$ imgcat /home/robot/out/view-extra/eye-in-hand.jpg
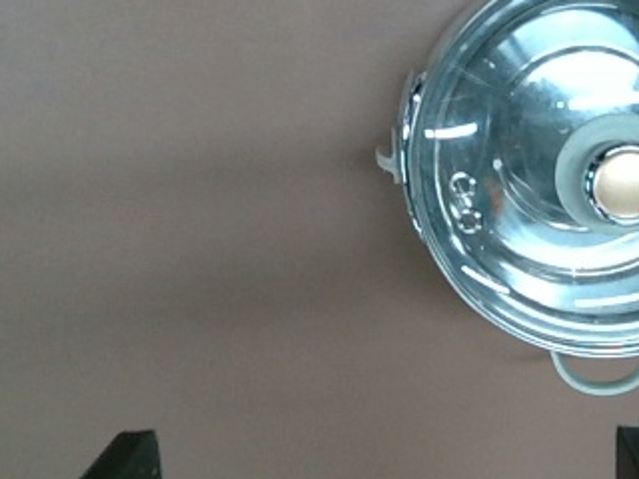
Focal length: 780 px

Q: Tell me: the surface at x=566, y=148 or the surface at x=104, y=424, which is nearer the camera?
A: The surface at x=566, y=148.
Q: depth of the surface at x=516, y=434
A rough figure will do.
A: 0.63 m.
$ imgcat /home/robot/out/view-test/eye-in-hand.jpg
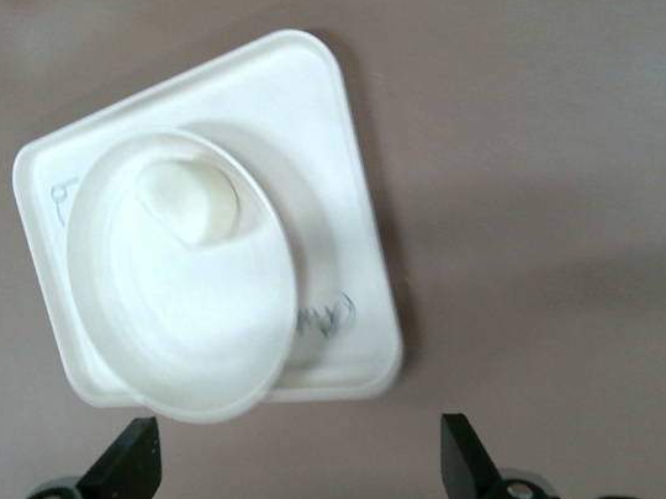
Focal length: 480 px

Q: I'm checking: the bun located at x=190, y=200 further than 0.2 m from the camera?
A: Yes.
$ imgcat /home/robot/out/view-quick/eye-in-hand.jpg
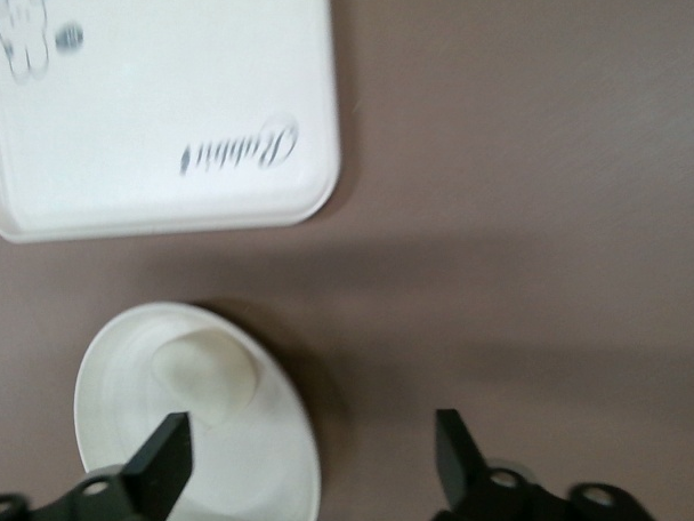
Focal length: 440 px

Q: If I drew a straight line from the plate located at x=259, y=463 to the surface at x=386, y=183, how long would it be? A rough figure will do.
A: 0.20 m.
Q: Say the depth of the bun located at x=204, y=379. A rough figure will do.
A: 0.30 m.
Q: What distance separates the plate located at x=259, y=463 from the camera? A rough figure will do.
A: 0.29 m.
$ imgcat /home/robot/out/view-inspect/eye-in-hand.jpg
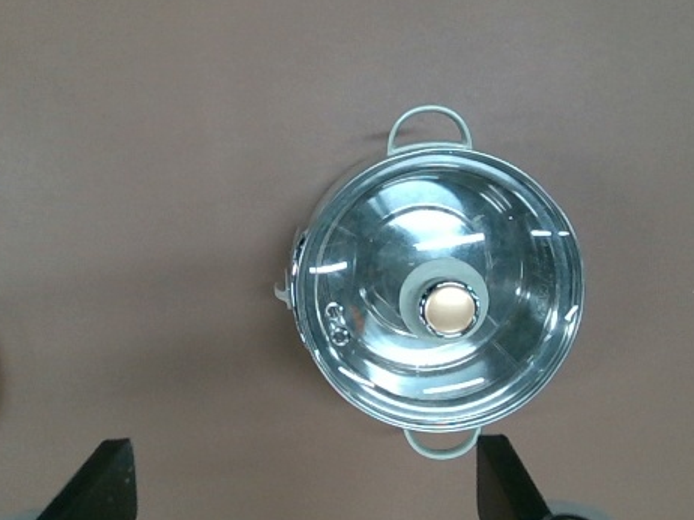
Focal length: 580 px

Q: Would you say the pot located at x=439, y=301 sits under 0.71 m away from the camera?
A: Yes.
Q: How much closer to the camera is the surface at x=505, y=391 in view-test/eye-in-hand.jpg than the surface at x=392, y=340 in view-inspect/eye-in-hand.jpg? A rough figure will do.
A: 0.29 m.
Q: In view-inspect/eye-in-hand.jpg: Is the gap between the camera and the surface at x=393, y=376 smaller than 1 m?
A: Yes.
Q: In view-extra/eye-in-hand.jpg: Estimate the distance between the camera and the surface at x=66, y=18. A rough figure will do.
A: 0.61 m.
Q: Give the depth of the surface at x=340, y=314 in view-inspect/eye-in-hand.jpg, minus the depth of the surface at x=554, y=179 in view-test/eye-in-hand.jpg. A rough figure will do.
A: 0.30 m.
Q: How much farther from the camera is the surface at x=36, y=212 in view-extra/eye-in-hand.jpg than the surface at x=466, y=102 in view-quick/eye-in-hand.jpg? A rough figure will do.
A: 0.43 m.
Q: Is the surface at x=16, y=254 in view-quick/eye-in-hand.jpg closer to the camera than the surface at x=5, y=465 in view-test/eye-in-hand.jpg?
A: Yes.
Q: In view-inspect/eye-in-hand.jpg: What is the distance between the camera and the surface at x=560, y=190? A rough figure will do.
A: 0.60 m.
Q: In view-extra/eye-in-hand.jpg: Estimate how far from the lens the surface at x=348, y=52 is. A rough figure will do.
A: 0.57 m.
